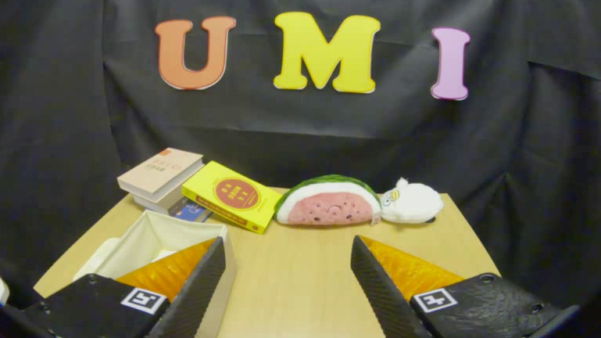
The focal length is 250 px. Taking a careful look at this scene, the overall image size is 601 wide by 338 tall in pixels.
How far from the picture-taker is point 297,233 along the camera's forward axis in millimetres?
670

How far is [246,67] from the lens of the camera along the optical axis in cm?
78.8

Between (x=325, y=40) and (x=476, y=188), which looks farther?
(x=476, y=188)

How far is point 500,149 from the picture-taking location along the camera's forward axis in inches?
32.89

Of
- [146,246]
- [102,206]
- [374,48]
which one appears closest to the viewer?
[146,246]

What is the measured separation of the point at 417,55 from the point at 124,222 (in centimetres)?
115.1

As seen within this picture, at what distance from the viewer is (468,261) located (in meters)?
0.503

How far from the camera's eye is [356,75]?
0.773 meters

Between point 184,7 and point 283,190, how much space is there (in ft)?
2.921

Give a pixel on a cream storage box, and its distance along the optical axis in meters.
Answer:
(155, 236), 0.494 meters

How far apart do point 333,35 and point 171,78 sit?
63.1 centimetres

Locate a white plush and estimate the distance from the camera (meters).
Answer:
(413, 201), 0.631 meters

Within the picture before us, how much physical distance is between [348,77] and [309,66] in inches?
5.32

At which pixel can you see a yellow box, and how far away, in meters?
(234,195), 0.685 meters

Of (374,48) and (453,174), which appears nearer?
(374,48)

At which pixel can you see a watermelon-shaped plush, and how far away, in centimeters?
[327,203], 66.1 centimeters

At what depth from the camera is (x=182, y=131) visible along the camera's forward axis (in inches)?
35.48

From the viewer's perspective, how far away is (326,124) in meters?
0.850

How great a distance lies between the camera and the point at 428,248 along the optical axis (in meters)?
0.582

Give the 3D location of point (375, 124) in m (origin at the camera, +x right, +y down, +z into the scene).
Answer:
(0.262, -0.170, 0.837)

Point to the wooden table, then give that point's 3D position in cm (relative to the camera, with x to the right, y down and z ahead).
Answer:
[296, 283], at (-0.7, 29.1, 50.0)

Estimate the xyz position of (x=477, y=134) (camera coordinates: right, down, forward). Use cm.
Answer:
(71.0, -12.9, 82.1)
